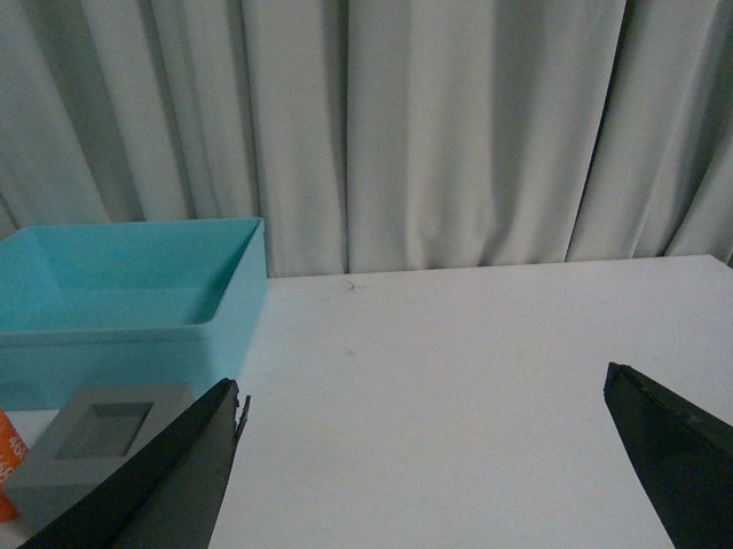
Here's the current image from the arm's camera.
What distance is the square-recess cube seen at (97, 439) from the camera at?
33.9 cm.
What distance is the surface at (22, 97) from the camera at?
50.8 cm.
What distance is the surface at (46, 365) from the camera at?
41.1 cm.
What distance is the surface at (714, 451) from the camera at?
7.2 cm.
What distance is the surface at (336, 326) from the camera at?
55.5 cm.
